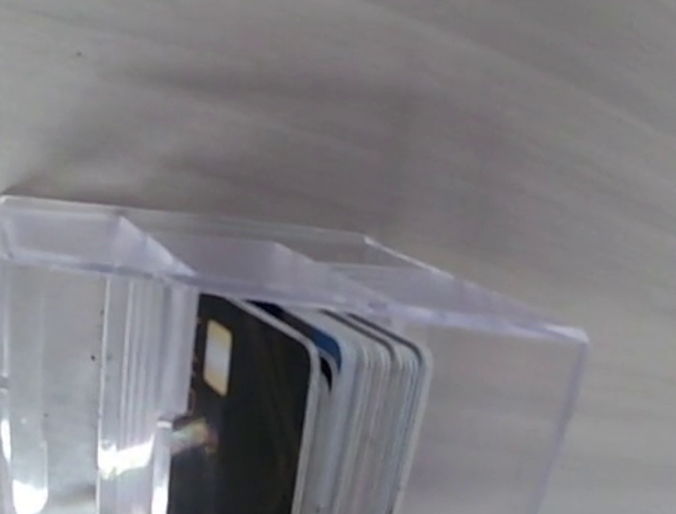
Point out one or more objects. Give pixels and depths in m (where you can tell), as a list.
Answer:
- black card (238, 437): 0.101 m
- clear stand (67, 363)
- cards (367, 409): 0.087 m

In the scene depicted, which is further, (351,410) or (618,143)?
(618,143)

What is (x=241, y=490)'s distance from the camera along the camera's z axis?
0.098m

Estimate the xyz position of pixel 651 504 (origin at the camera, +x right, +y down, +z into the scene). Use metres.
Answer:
(0.117, 0.089, 0.193)

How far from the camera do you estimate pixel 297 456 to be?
3.38 inches

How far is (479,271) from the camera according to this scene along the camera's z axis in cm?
16.0

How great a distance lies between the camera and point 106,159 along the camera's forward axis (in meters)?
0.135

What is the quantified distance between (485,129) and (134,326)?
0.321 ft

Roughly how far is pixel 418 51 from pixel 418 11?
10mm

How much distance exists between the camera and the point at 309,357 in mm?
86

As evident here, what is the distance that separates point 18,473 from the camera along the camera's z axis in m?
0.143

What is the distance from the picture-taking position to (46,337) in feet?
0.454

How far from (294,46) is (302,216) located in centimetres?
4.0

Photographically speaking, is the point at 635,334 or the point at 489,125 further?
the point at 635,334

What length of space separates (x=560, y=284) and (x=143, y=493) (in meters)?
0.124

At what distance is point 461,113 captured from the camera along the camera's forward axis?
5.93 inches

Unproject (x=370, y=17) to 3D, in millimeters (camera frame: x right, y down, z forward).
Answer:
(8, -57, 141)

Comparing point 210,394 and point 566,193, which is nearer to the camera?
point 210,394
